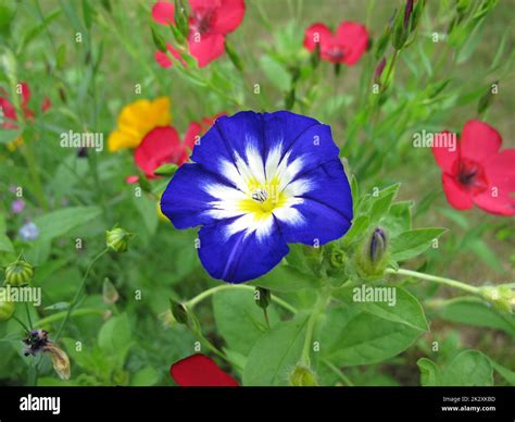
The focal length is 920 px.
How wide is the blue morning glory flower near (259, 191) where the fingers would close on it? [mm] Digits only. 38
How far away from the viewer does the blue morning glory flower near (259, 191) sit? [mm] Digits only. 206
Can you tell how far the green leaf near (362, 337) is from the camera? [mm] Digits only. 227
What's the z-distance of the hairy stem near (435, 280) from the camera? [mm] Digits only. 202
